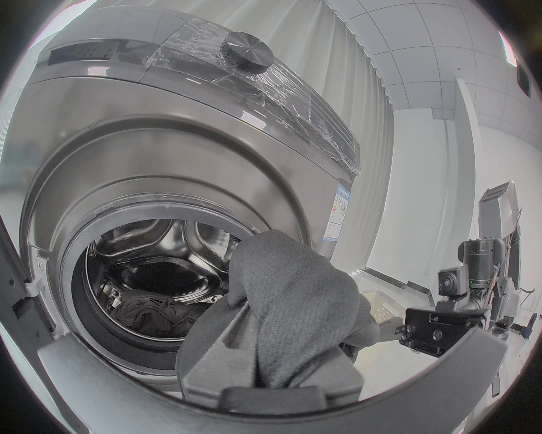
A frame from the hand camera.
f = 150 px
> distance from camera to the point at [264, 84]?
Roughly 4.9 inches.
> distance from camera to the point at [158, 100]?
Roughly 3.3 inches.
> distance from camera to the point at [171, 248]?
Roughly 14.7 inches.
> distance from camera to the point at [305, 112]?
Roughly 6.6 inches.
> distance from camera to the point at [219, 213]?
Roughly 5.9 inches.
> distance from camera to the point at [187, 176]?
Roughly 5.0 inches.
